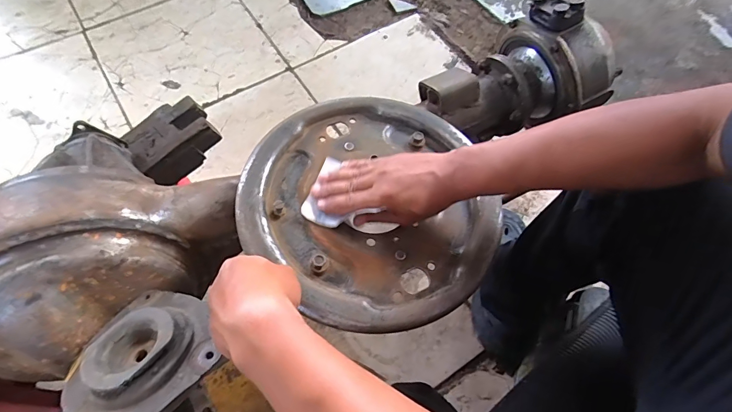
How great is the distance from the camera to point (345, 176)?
456 mm

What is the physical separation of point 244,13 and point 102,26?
1.183 feet

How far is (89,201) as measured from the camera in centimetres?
40.4

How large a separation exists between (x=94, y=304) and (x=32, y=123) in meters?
0.770

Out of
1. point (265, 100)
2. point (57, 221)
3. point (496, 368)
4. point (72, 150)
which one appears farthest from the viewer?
point (265, 100)

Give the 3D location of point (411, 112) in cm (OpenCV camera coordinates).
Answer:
(6.0, -12.4, 51.9)

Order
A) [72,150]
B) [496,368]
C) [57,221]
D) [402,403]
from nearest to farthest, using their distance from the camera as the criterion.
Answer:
1. [402,403]
2. [57,221]
3. [72,150]
4. [496,368]

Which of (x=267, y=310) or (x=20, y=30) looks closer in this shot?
(x=267, y=310)

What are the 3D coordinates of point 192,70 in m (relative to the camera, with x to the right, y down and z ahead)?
(-0.431, -0.338, 0.986)

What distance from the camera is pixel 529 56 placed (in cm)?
58.8

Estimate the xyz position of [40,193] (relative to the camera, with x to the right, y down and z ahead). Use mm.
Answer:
(-322, -13, 394)

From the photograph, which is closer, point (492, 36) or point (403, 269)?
point (403, 269)

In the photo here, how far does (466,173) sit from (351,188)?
126 mm

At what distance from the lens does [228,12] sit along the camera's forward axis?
1.060m

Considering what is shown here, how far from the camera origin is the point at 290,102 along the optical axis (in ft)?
3.139

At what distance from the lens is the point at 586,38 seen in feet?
1.800

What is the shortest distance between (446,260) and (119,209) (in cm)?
35.0

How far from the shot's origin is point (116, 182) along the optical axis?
1.429ft

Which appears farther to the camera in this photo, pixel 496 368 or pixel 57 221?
pixel 496 368

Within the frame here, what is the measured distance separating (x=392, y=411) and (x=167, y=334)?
0.729ft

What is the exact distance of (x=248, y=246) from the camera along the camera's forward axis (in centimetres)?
41.6

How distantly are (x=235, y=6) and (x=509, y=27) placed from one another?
788 mm

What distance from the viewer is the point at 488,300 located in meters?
0.670
